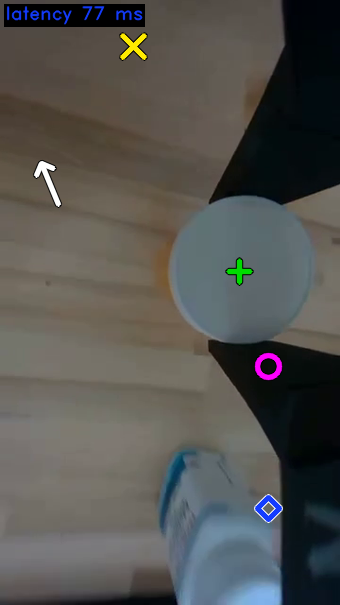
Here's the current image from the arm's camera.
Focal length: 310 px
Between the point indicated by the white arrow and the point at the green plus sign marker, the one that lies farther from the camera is the point indicated by the white arrow.
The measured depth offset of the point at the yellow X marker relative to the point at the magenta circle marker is 9.5 centimeters.
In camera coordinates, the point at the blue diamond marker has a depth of 20.7 centimeters.
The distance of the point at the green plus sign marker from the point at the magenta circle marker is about 2.8 centimeters.
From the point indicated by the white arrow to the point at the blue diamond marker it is 25.8 centimeters.
